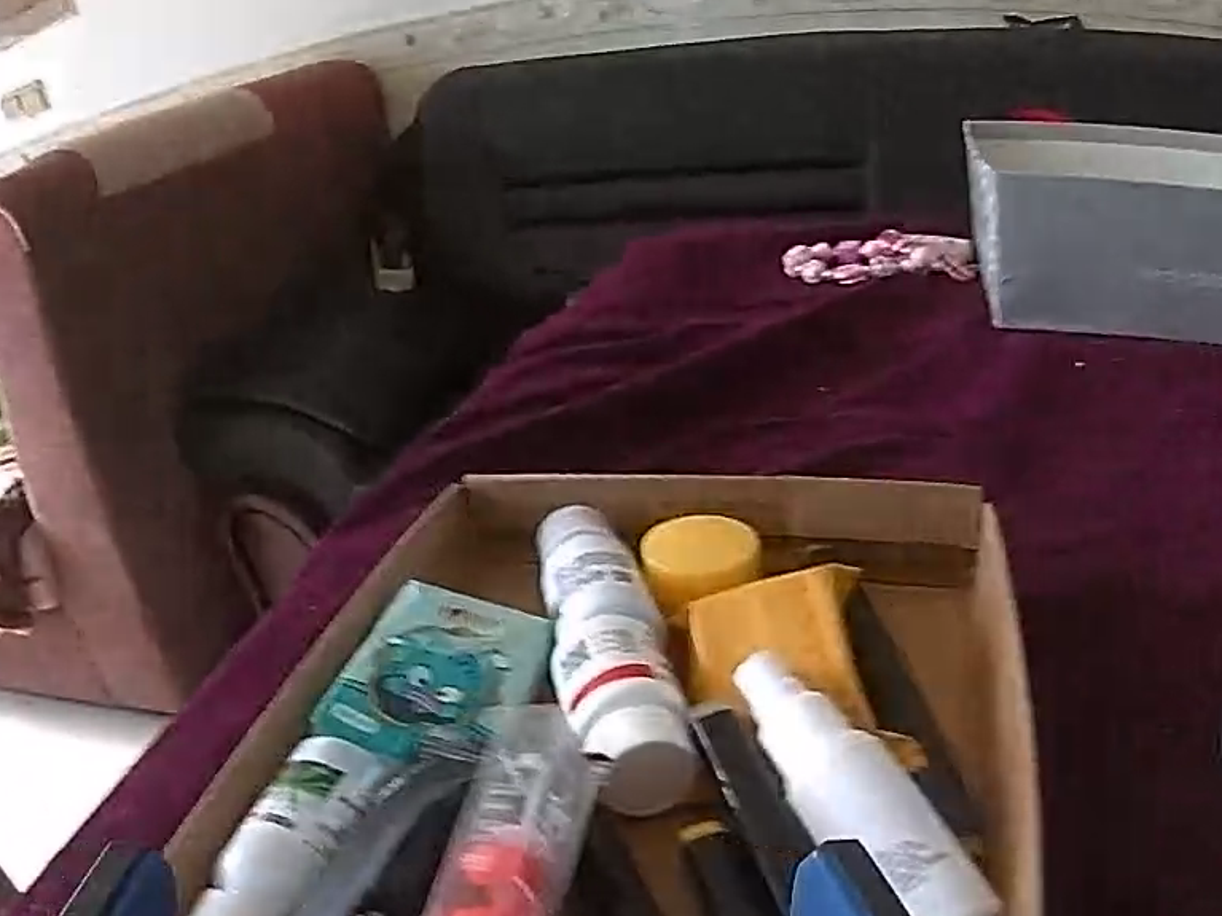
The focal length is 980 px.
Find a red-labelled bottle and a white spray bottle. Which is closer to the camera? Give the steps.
Red-labelled bottle: pixel (607, 658), depth ≈ 26.9 cm
White spray bottle: pixel (854, 786), depth ≈ 21.6 cm
Comparison: 21.6 < 26.9
Answer: white spray bottle
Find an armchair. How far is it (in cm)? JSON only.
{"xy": [153, 292], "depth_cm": 129.9}
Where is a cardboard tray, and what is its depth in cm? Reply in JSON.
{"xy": [1014, 802], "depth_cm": 21.0}
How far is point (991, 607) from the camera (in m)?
0.278
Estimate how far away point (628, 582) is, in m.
0.303
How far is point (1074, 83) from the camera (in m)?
1.139
